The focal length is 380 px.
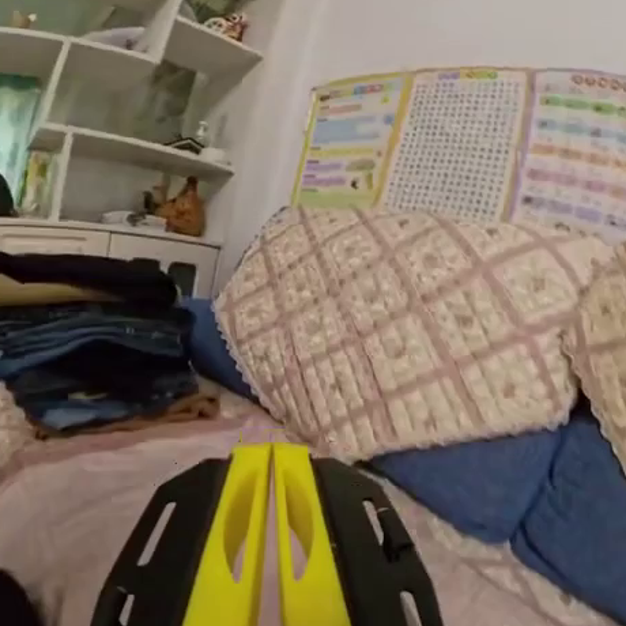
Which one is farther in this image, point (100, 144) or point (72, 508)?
point (100, 144)

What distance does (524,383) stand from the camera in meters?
0.850

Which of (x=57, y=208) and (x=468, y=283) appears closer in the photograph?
(x=468, y=283)

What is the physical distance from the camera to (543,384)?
83.9cm

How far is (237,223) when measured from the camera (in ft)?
7.641

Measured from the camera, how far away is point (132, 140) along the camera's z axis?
1.835 meters

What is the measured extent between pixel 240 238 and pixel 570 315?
185.3 cm

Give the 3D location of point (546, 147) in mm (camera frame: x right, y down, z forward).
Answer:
(939, -751, 1414)

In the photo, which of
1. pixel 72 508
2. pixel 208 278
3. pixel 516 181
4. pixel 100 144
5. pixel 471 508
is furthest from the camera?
pixel 208 278

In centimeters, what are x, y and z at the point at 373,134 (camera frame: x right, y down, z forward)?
(31.7, -96.2, 198.9)

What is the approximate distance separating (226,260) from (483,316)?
1683 millimetres

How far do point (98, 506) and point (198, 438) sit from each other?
0.380 m

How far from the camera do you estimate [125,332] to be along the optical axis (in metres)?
0.925

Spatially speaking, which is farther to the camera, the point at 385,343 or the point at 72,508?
the point at 385,343

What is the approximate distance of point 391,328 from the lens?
42.29 inches

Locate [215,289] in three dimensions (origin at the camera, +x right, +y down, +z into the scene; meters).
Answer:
(-0.574, -0.160, 2.288)

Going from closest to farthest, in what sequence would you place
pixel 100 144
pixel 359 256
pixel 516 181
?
1. pixel 359 256
2. pixel 516 181
3. pixel 100 144

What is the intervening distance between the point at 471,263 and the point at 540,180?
2.431ft

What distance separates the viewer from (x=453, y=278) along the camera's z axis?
1058 mm

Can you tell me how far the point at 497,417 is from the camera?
82.9 centimetres

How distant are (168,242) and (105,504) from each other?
5.571ft

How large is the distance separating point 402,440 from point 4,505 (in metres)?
0.929

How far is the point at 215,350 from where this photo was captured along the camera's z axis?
141.1 cm
